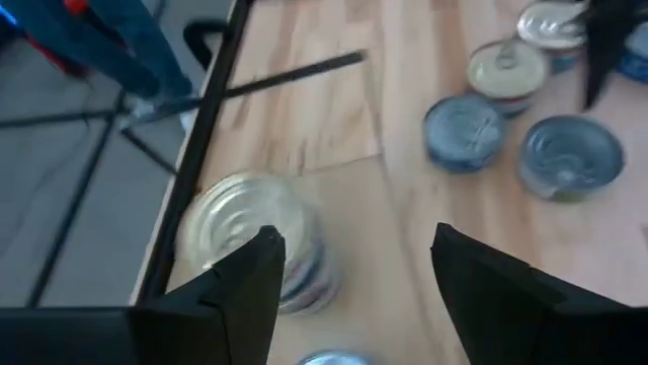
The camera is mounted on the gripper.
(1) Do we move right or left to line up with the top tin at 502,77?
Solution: Right.
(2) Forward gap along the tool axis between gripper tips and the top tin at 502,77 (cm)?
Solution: Approx. 28.0 cm.
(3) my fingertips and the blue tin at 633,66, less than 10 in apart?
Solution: no
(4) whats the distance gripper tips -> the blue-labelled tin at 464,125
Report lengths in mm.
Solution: About 293 mm from the blue-labelled tin at 464,125.
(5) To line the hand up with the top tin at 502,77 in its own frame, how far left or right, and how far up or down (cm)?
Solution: It's 18.2 cm right and 4.5 cm up.
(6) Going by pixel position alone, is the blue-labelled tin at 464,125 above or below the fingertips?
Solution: The blue-labelled tin at 464,125 appears above the fingertips in the image.
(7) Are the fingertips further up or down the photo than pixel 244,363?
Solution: In the photo, the fingertips appear further up.
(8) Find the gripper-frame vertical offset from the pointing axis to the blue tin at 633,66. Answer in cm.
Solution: It's 5.6 cm up.
